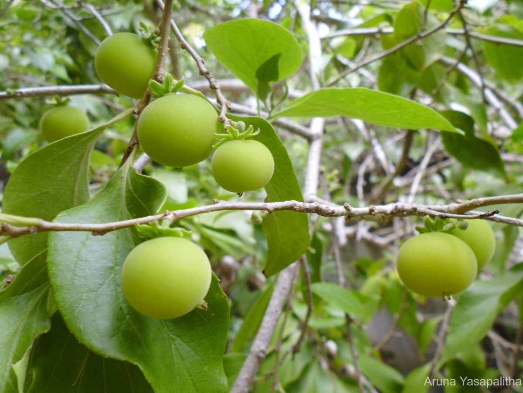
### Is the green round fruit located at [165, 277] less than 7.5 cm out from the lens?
No

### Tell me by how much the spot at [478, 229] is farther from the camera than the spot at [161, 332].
3.7 cm

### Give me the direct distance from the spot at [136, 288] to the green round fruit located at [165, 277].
0.8 cm

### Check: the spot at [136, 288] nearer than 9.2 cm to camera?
No

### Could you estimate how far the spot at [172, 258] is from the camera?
12.2 cm

